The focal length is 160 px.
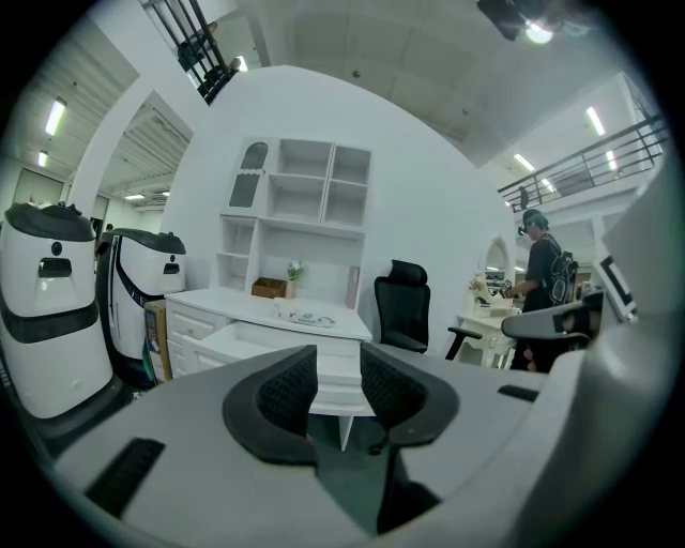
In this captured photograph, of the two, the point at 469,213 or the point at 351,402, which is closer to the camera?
the point at 351,402

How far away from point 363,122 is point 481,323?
6.668 feet

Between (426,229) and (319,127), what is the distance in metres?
1.306

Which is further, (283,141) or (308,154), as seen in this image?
(308,154)

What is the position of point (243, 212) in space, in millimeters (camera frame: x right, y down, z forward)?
(-612, -370, 887)

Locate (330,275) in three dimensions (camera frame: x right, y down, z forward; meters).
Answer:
(-0.082, 0.031, 1.171)

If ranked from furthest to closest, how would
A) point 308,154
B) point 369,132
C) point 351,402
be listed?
point 369,132
point 308,154
point 351,402

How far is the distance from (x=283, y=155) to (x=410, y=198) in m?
1.082

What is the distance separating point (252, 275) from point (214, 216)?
678 mm

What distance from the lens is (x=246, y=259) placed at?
1.120 metres

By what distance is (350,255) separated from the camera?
3.895 ft

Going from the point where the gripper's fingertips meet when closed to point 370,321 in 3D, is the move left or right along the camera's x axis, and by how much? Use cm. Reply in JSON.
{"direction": "right", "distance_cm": 22.3}

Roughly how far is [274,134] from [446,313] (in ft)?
7.273

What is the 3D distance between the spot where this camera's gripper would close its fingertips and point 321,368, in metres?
0.506

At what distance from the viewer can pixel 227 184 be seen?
2.865 ft

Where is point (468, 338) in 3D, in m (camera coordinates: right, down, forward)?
(1.099, 0.586, 1.126)

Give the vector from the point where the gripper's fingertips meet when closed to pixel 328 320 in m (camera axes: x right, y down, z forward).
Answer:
(-0.061, 0.143, 0.515)

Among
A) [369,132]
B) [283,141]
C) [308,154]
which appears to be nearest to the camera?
[283,141]

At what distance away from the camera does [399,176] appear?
4.025 ft

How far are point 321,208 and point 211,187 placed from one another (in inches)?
41.79

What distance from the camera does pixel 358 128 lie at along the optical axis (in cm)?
118.3

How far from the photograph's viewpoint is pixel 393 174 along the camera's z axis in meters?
1.221

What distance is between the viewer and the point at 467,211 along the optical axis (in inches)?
51.30

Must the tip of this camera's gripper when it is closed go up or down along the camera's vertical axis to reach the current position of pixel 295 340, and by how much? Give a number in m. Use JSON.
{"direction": "down", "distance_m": 0.226}

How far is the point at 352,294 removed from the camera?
1.000 meters

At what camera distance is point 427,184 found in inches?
49.35

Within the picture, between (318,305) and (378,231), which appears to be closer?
(318,305)
